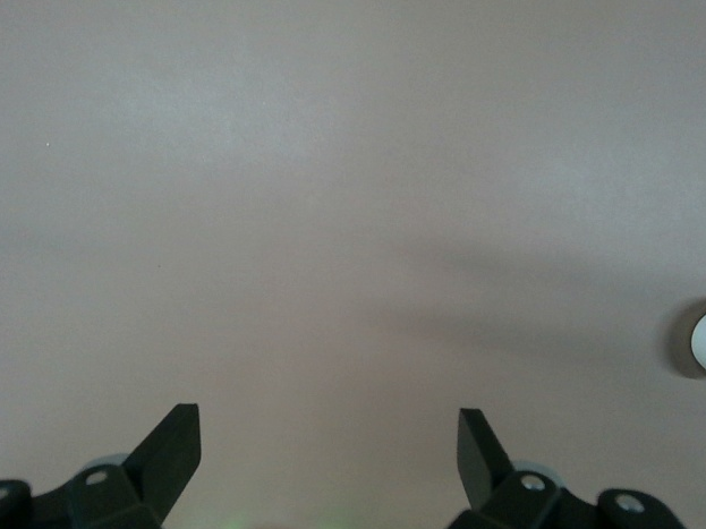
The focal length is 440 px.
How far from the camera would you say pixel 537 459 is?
24.86 inches

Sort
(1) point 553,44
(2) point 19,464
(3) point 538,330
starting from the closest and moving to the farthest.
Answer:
(1) point 553,44 < (3) point 538,330 < (2) point 19,464

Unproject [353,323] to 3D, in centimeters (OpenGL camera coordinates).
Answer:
(0.0, -8.1, -60.3)

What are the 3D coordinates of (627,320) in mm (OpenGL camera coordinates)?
(378, -77, -596)

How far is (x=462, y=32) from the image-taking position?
53.4cm

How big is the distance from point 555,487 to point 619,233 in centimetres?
57.0

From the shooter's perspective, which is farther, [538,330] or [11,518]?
[538,330]

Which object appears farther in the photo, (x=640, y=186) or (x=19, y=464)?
(x=19, y=464)

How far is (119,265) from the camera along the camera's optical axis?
593mm

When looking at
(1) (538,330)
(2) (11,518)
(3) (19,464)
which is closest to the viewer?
(2) (11,518)

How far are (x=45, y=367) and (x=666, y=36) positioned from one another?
0.93m

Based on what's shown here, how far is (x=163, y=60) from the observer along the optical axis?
54.5cm

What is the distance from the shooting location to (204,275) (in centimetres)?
59.4

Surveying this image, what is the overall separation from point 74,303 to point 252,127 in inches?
13.60

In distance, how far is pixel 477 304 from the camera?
595mm

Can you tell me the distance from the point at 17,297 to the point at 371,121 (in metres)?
0.54

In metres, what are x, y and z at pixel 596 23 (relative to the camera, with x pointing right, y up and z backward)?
(0.297, 0.294, -0.530)

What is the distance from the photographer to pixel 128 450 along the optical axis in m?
0.64

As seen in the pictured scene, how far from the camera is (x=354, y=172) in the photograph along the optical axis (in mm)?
567

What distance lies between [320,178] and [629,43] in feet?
1.36

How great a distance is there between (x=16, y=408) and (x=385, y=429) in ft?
1.75

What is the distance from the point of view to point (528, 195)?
0.57m

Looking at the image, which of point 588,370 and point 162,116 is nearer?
point 162,116
